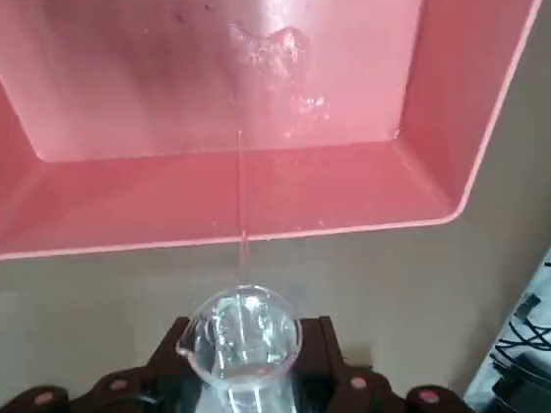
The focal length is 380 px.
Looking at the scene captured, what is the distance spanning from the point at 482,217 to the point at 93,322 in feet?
1.508

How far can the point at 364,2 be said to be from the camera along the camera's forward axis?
260mm

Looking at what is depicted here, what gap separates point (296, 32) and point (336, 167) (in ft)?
0.342

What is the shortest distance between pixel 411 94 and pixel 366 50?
5.2 cm

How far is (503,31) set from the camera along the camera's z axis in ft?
0.642

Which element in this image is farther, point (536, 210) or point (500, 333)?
point (500, 333)

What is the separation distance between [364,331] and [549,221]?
0.860 feet

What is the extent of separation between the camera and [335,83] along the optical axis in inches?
11.59

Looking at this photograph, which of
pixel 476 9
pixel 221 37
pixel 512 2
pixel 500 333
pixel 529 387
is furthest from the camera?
pixel 529 387

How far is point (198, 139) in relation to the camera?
0.312 metres

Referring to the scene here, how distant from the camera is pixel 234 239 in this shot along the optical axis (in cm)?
25.1

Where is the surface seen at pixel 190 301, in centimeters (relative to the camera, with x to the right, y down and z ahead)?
(-10.0, 11.2, 44.5)

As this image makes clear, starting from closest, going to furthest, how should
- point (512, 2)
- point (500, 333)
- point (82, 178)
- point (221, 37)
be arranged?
1. point (512, 2)
2. point (221, 37)
3. point (82, 178)
4. point (500, 333)

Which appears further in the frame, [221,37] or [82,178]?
[82,178]

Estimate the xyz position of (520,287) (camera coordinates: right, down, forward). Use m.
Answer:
(0.324, 0.107, 0.495)

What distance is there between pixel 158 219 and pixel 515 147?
32.4 centimetres

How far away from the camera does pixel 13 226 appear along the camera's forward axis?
257 millimetres

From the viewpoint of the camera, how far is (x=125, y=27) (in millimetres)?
255

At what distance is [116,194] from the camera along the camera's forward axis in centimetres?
28.4

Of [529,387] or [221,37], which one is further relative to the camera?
[529,387]

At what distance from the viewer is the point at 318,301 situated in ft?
1.536

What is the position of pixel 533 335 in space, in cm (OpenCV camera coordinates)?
(39.2, 19.7, 56.7)

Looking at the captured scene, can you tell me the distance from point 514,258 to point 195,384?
464 mm
